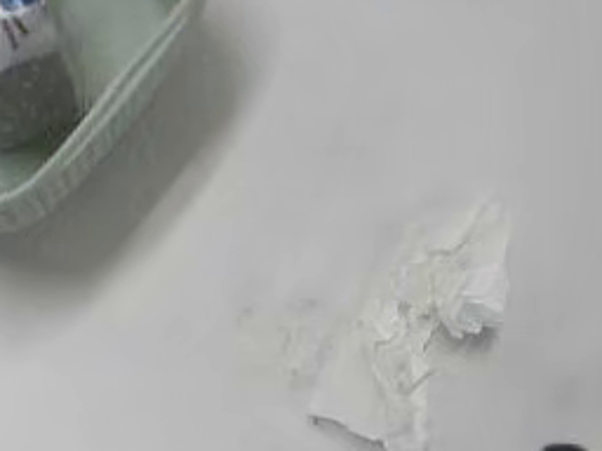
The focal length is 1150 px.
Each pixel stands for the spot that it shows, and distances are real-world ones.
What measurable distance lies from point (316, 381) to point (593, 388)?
106 mm

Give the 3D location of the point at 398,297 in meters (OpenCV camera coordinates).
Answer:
(0.036, 0.026, 0.422)

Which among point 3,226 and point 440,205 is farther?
point 440,205

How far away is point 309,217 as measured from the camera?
44.2cm

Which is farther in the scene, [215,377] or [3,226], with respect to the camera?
[215,377]

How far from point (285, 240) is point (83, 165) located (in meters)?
0.094

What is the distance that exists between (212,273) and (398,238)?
72 mm

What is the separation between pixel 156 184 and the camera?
0.437 m

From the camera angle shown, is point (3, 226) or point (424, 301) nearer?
point (3, 226)

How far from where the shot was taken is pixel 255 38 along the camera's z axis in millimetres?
453

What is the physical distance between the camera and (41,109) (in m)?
0.401

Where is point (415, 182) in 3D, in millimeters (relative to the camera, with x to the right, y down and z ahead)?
(44, -17, 449)

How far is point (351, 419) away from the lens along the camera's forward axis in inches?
16.01

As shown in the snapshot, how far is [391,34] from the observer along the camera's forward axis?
459 millimetres

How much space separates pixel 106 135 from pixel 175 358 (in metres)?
0.094

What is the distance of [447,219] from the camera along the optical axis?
43.5 centimetres

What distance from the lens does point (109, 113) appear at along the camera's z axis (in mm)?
364

